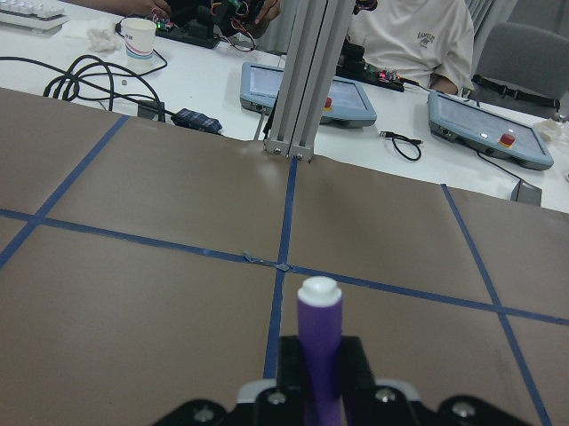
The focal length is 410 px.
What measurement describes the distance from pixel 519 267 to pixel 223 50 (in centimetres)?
93.8

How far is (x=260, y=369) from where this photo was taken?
0.333 metres

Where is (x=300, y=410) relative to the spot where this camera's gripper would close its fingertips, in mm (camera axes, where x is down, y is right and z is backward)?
(-5, -9, 51)

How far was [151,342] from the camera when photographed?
1.086 ft

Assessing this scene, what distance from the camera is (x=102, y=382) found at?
0.978ft

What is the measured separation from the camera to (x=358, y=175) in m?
0.606

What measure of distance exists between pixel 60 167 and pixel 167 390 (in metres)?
0.302

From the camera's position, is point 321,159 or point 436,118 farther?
point 436,118

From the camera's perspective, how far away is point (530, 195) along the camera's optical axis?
0.814 metres

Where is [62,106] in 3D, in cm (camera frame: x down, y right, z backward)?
(-15.2, -31.2, -57.3)

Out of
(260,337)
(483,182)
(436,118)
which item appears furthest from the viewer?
(436,118)

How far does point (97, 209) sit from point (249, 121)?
47.0cm

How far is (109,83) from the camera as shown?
76.9cm

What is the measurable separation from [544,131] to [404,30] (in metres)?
0.671

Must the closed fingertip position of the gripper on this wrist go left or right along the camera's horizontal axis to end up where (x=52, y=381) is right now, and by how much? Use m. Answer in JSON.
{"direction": "left", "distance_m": 0.179}

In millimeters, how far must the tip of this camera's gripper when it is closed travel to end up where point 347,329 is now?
233

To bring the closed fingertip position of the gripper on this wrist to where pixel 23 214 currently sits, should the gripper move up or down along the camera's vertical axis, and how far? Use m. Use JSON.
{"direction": "up", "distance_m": 0.058}

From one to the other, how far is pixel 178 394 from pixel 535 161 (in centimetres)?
99.2

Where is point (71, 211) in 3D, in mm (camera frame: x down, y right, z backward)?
(-3, -220, -422)

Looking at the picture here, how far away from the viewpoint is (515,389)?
37.3 cm

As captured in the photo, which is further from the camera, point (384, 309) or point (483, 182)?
point (483, 182)

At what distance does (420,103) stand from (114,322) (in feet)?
3.538

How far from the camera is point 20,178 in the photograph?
44.3cm

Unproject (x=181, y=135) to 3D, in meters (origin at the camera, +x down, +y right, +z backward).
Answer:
(-0.112, -0.148, -0.582)

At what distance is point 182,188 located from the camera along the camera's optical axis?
49.1 cm

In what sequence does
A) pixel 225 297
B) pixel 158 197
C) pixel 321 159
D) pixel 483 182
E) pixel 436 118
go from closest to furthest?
pixel 225 297 < pixel 158 197 < pixel 321 159 < pixel 483 182 < pixel 436 118

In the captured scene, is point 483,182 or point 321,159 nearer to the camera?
point 321,159
